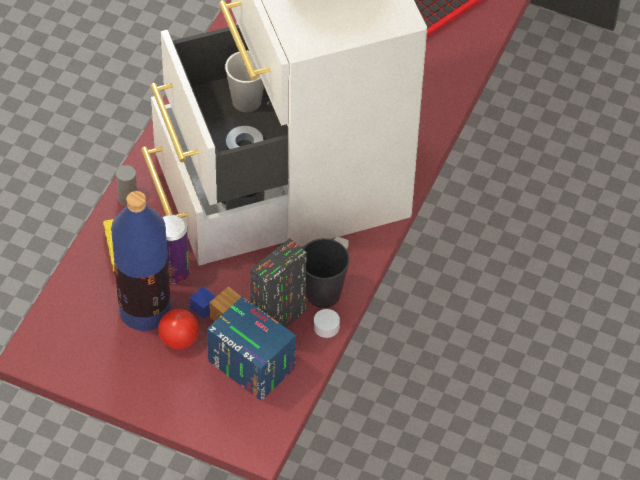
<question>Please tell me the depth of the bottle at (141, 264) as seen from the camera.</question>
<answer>About 3.66 metres</answer>
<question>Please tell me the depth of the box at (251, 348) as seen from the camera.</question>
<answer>About 3.68 metres</answer>
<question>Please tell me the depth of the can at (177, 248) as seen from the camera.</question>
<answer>About 3.79 metres</answer>
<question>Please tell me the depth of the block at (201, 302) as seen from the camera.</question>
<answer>About 3.82 metres</answer>
